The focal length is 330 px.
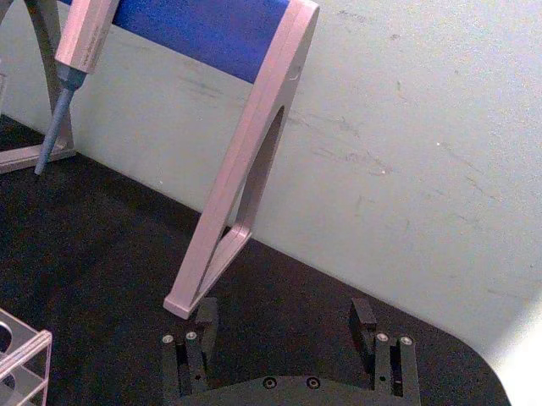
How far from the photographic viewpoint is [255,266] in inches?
15.66

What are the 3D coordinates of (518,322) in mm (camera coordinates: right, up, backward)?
(301, -144, -399)

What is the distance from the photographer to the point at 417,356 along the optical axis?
1.188ft

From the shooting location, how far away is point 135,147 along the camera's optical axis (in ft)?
1.515

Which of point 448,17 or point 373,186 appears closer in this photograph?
point 448,17

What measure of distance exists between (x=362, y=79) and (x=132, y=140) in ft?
1.021

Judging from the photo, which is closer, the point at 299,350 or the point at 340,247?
the point at 299,350

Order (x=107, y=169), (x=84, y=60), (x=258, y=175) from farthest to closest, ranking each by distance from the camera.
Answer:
(x=107, y=169) → (x=258, y=175) → (x=84, y=60)

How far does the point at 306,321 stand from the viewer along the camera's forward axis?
34.6cm

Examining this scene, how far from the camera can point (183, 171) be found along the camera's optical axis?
0.455 meters

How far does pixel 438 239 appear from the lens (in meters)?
0.391

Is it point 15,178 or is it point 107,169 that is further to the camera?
point 107,169

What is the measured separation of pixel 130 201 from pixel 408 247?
35.0cm

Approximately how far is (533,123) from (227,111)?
326 millimetres

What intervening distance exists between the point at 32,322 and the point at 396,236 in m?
0.369

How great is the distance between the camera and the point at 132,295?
0.977ft

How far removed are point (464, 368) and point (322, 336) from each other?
178 mm

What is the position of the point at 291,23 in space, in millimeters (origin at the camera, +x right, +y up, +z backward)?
(17, 134, -245)

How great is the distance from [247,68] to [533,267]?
1.253ft

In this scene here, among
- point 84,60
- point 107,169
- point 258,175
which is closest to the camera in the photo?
point 84,60

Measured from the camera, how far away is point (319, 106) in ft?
1.233

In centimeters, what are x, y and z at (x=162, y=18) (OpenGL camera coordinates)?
(-8.7, 15.1, -27.0)

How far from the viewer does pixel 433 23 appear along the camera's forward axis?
0.322 m
